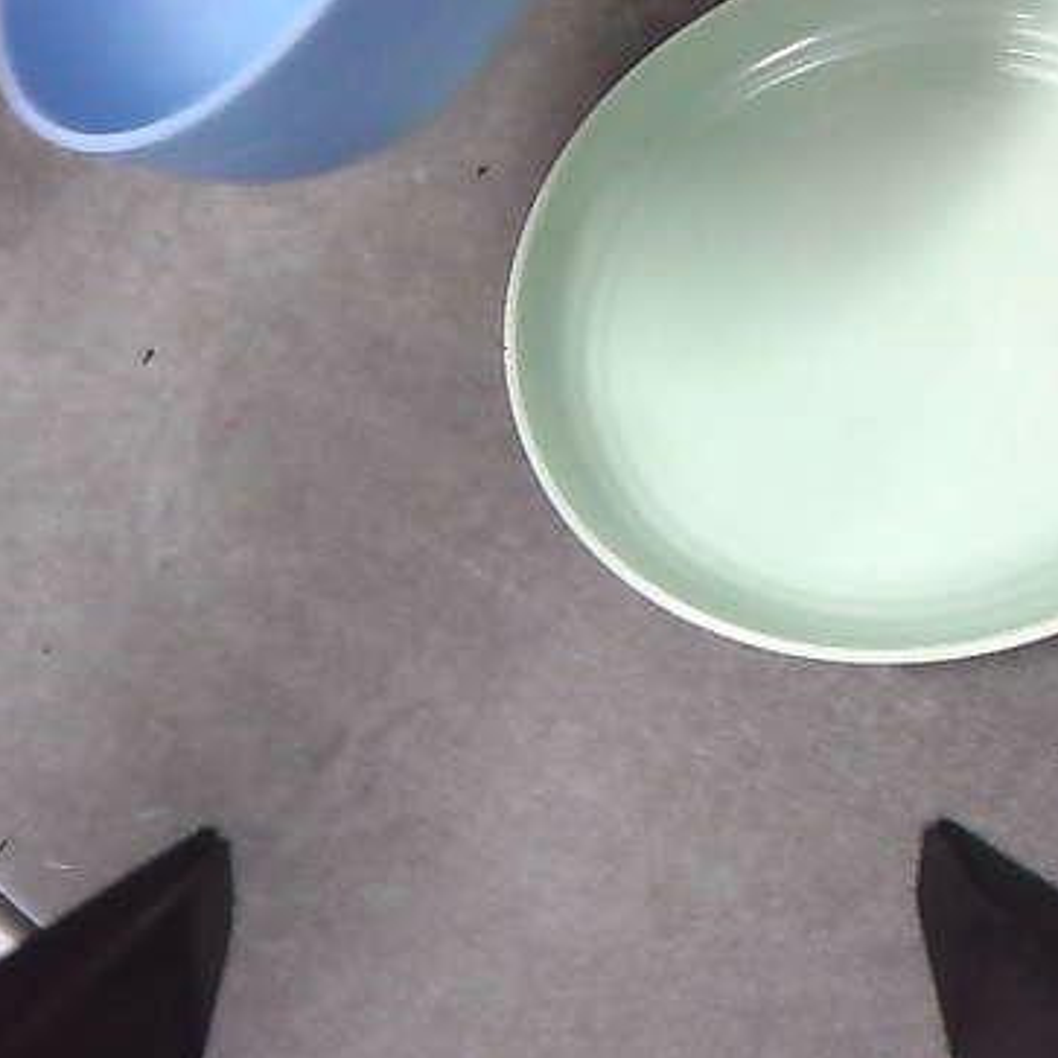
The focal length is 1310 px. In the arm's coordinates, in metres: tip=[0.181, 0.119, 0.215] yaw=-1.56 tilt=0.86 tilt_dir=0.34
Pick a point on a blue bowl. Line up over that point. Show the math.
Blue bowl: pixel (196, 16)
Where the gripper would land: (873, 1040)
Error right in the picture ≈ -0.133 m
Error up in the picture ≈ 0.235 m
Picture right, in the arm's axes = (cos(yaw), sin(yaw)) = (cos(-1.56), sin(-1.56)) = (0.011, -1.000)
Picture up, in the arm's axes = (-sin(yaw), cos(yaw)) = (1.000, 0.011)
Move = error right × picture right + error up × picture up = -0.133 × (0.011, -1.000) + 0.235 × (1.000, 0.011) = (0.234, 0.136) m
Goal = tip + move = (0.181, 0.119) + (0.234, 0.136) = (0.415, 0.255) m
Distance to move = √(0.234² + 0.136²) = 0.271 m
Lined up already (within 0.02 m)? 0.271 ≥ 0.02, so no
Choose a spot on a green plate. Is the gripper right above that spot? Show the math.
Green plate: pixel (931, 295)
Where the gripper would land: (873, 1040)
Error right in the picture ≈ 0.031 m
Error up in the picture ≈ 0.183 m
Picture right, in the arm's axes = (cos(yaw), sin(yaw)) = (cos(-1.56), sin(-1.56)) = (0.011, -1.000)
Picture up, in the arm's axes = (-sin(yaw), cos(yaw)) = (1.000, 0.011)
Move = error right × picture right + error up × picture up = 0.031 × (0.011, -1.000) + 0.183 × (1.000, 0.011) = (0.183, -0.029) m
Goal = tip + move = (0.181, 0.119) + (0.183, -0.029) = (0.364, 0.090) m
Distance to move = √(0.183² + (-0.029)²) = 0.185 m
Lined up (within 0.02 m)? 0.185 ≥ 0.02, so no
